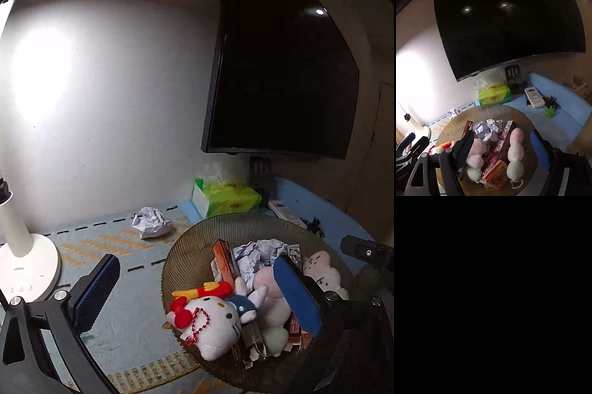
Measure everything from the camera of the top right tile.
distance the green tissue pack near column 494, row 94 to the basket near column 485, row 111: 4 in
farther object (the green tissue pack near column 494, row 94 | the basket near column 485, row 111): The green tissue pack
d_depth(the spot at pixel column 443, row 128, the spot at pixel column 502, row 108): 4 in
